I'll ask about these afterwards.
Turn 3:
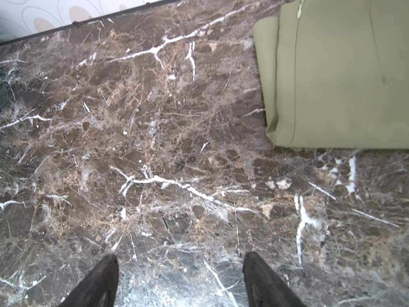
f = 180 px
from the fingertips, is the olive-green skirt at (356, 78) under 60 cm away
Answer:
Yes
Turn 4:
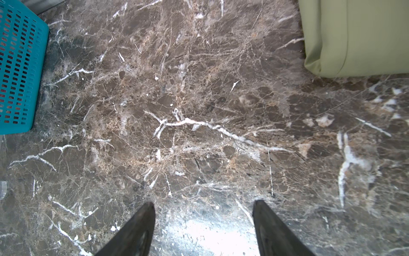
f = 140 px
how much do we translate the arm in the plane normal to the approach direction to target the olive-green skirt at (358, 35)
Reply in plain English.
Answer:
Needs 13.6 cm to the right and 9.8 cm up to point at the olive-green skirt at (358, 35).
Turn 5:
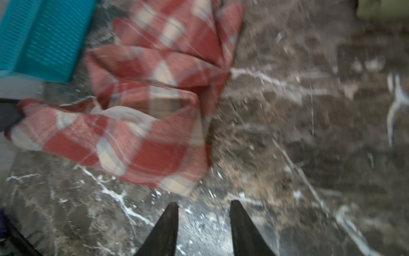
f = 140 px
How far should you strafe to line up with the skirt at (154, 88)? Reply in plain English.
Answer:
Maybe 6.3 cm to the left.
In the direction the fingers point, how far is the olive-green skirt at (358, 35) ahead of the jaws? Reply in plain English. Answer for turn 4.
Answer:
It's 8.2 cm.
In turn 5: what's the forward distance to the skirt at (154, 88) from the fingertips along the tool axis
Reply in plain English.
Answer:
Around 13.1 cm forward.
